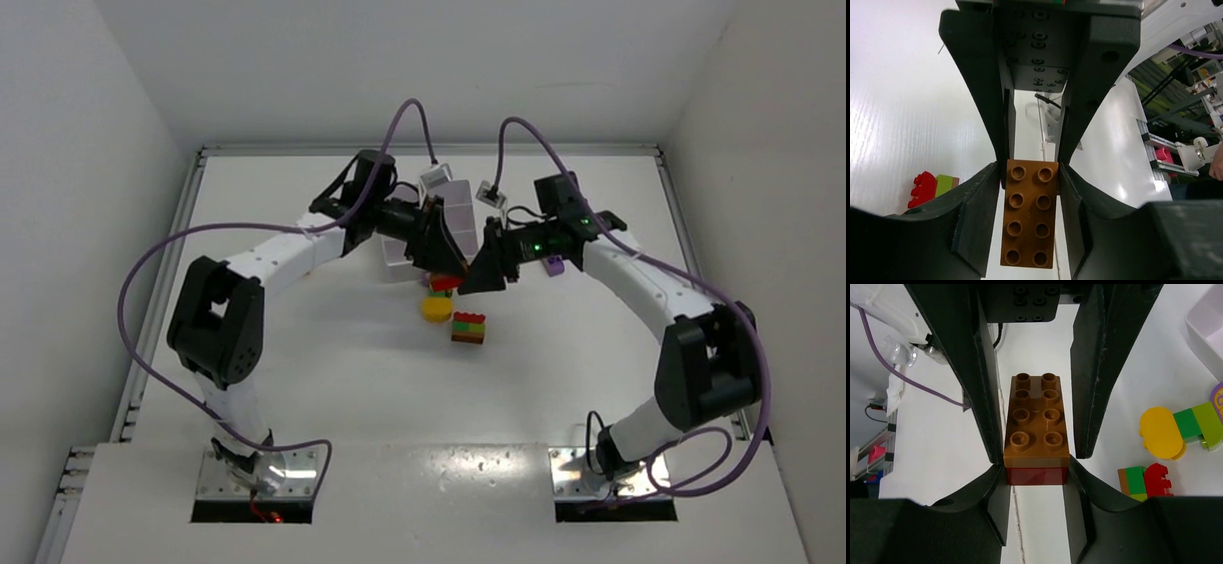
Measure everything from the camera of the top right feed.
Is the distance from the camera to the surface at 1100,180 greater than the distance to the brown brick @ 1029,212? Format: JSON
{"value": true}
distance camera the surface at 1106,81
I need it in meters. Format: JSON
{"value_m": 0.113}
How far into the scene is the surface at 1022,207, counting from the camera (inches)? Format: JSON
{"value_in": 5.4}
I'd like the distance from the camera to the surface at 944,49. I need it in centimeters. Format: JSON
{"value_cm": 42.5}
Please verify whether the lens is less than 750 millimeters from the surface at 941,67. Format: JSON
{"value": true}
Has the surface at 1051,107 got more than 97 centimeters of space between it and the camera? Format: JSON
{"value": false}
